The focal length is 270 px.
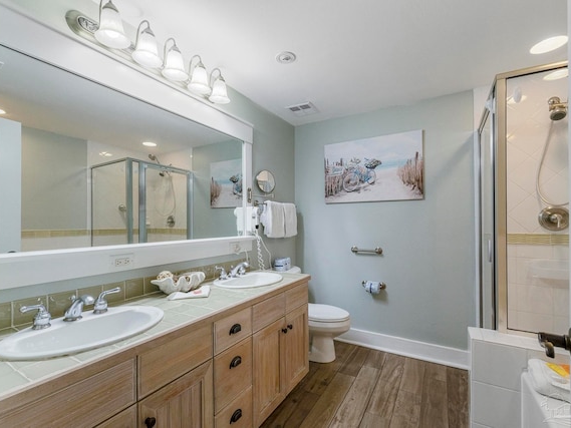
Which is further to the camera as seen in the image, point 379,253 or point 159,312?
point 379,253

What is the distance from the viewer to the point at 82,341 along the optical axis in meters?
1.06

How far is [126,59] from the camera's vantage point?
4.55 ft

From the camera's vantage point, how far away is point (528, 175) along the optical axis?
1684 millimetres

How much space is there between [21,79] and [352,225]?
255 centimetres

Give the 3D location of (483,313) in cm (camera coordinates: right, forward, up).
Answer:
(145, 204, -73)

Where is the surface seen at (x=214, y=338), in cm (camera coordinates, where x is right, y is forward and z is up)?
(-33, 123, -57)

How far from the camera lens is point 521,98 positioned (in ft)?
5.37

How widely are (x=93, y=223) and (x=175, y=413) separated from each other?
95cm

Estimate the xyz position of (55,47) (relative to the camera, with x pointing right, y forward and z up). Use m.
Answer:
(-1.00, 1.13, 0.72)

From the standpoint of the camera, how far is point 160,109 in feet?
5.24

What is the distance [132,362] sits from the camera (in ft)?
2.93

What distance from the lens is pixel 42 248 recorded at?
1.12 metres

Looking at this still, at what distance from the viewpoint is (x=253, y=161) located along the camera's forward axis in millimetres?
2406

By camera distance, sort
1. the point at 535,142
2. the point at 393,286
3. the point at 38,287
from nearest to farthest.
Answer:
the point at 38,287 → the point at 535,142 → the point at 393,286

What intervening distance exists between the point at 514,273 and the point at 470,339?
1.67 feet

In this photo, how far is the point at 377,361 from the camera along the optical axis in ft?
7.93

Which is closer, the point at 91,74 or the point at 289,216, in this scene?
the point at 91,74

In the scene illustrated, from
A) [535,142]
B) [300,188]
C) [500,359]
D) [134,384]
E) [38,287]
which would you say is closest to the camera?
[134,384]

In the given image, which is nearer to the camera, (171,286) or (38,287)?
(38,287)

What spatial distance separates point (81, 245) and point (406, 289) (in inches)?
98.7

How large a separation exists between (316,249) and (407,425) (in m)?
1.63

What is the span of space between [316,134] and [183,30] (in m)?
1.74
